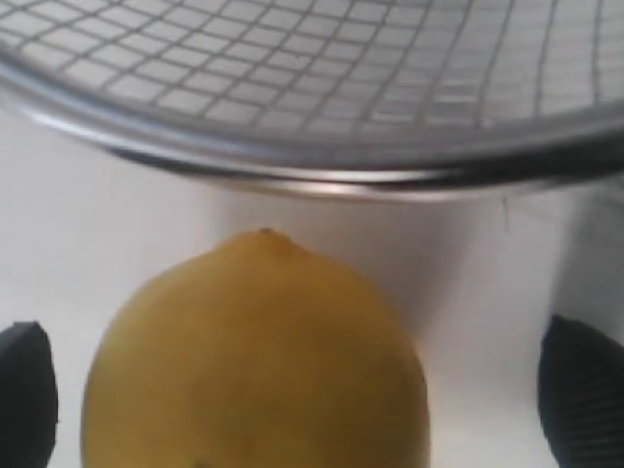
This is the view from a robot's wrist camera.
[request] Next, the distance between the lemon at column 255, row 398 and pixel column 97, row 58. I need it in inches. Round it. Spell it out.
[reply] Four inches
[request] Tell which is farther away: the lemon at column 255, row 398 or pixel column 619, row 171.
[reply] The lemon at column 255, row 398
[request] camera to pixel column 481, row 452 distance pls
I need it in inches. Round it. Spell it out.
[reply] Five inches
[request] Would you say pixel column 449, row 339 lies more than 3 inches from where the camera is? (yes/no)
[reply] Yes
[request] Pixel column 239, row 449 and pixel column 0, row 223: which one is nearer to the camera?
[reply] Pixel column 239, row 449
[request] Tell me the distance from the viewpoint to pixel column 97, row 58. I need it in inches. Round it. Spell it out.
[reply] Six inches
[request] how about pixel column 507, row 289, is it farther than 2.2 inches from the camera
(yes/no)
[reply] Yes
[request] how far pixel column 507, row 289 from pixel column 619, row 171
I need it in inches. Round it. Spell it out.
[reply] Three inches
